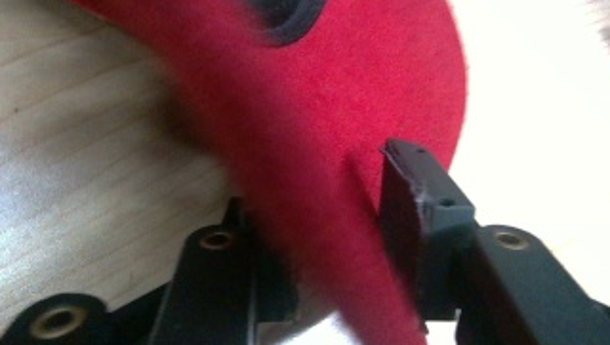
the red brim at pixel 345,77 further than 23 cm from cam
no
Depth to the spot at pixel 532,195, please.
17.0 cm
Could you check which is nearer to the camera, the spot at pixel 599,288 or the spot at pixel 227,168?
the spot at pixel 227,168
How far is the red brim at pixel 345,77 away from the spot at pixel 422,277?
8.2 cm
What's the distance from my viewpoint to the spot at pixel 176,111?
12.0 cm
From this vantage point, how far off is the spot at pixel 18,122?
10.1 cm
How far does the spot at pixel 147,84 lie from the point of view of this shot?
11.9 cm
